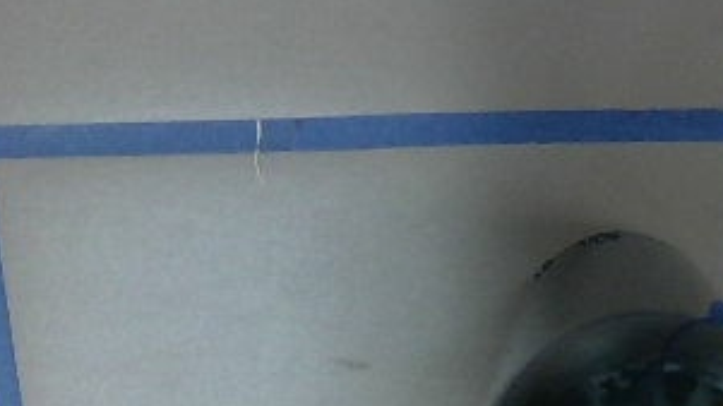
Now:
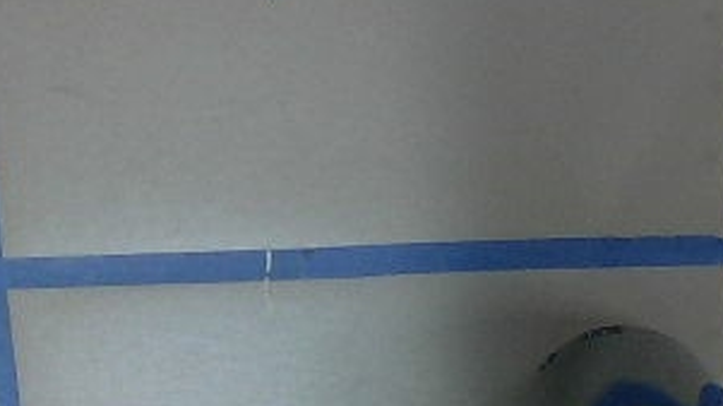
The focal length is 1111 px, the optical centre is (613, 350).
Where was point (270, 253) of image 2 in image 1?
[260, 123]
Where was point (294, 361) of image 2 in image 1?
[286, 238]
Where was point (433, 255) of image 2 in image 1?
[431, 127]
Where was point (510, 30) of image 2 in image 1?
out of view
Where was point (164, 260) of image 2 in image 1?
[149, 129]
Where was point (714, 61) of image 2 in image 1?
out of view
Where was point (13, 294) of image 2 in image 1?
out of view
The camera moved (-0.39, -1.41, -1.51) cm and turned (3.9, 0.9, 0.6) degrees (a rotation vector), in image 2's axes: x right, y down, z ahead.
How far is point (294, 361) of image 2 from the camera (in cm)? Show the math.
Same point in image 1: (286, 238)
Lens distortion: small
Without the rotation = (286, 238) rotated by (-3.9, -0.9, -0.6) degrees = (268, 317)
Parallax in y = 317 - 361 = -44 px
Pixels from centre = 317 - 350 = -33 px
Depth = (focal length * move down - pixels from centre * move ahead) / parallax = (1111 * (-1.41) - (-33) * (-1.51)) / (-44) = (-1566.51 - 49.83) / (-44) = -1616.34 / (-44) = 36.7 cm
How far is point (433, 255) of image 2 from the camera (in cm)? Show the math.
Same point in image 1: (431, 127)
Lens distortion: small
Without the rotation = (431, 127) rotated by (-3.9, -0.9, -0.6) degrees = (413, 206)
Parallax in y = 206 - 255 = -49 px
Pixels from centre = 206 - 350 = -144 px
Depth = (focal length * move down - pixels from centre * move ahead) / parallax = (1111 * (-1.41) - (-144) * (-1.51)) / (-49) = (-1566.51 - 217.44) / (-49) = -1783.95 / (-49) = 36.4 cm
